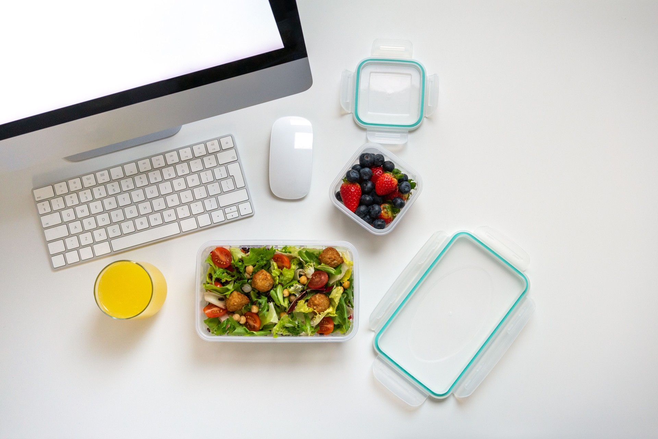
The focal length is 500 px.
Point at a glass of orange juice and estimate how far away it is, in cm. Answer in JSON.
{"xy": [130, 289], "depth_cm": 64.1}
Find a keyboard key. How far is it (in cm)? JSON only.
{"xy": [145, 236], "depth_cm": 66.2}
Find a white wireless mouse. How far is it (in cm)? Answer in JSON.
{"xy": [291, 157], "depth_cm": 66.5}
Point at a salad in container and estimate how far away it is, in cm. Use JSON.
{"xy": [276, 291], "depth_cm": 63.8}
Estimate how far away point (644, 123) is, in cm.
70.4
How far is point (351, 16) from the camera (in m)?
0.694
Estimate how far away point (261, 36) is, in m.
0.466
